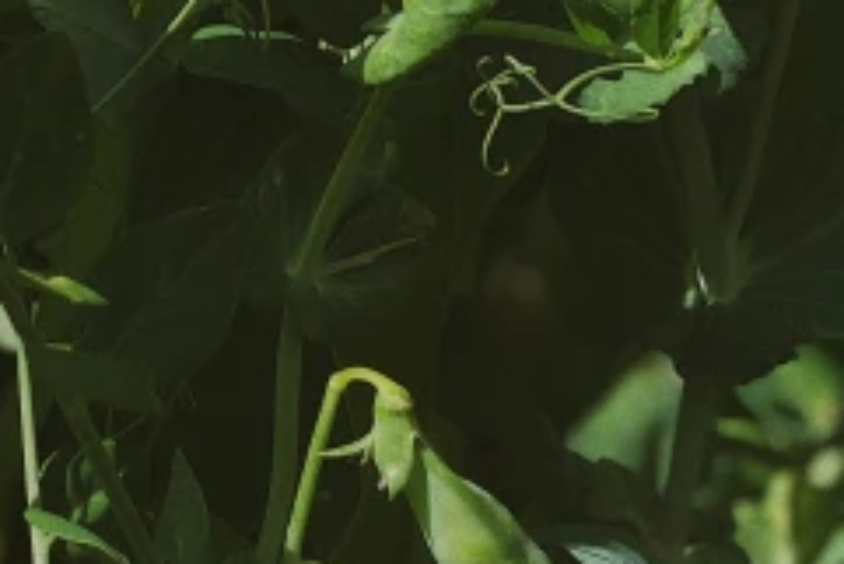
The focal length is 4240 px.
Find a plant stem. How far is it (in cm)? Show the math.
Location: (292, 334)
Edges: (260, 558), (383, 85)
Span in pixels = sqrt((383 - 260)^2 + (558 - 85)^2) = 489 px
Actual span ≈ 7.9 cm
Depth = focal length * actual span / span in pixels = 4240 * 7.9 / 489 = 68.5 cm
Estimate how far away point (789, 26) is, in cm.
73.5
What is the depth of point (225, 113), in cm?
72.8
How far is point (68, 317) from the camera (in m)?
0.702
